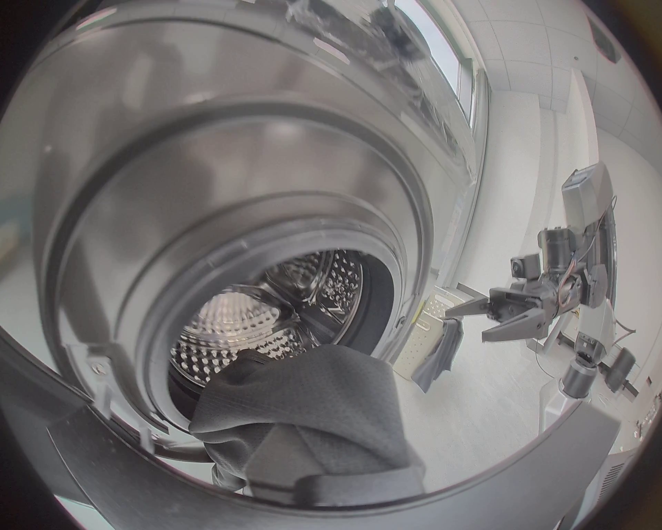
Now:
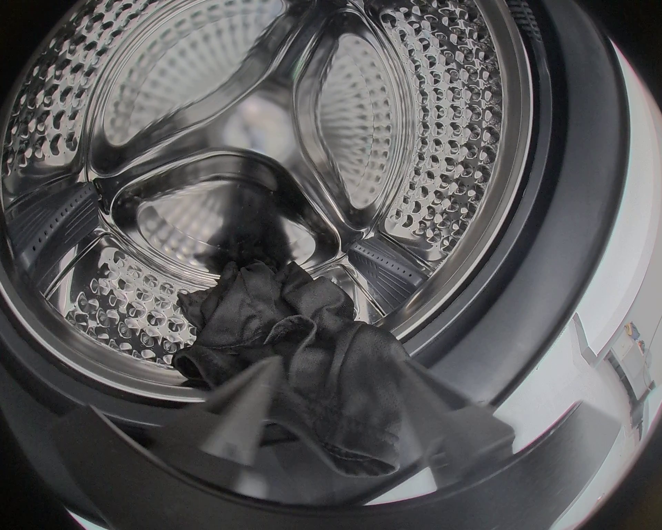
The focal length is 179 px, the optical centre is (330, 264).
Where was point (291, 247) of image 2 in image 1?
[265, 315]
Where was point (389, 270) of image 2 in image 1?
[318, 328]
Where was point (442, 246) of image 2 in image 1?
[345, 308]
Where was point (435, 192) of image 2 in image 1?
[342, 282]
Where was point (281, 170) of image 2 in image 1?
[258, 283]
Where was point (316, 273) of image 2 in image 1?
[281, 327]
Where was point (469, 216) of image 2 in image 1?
[356, 299]
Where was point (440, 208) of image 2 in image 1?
[344, 292]
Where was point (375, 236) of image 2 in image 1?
[314, 303]
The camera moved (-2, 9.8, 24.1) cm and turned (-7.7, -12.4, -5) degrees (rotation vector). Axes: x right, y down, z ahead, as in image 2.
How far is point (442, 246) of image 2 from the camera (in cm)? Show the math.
Same point in image 1: (345, 308)
Lens distortion: too large to triangulate
Depth by eye ≈ 22.1 cm
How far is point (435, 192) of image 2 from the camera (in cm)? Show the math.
Same point in image 1: (342, 282)
Lens distortion: too large to triangulate
Depth by eye ≈ 22.9 cm
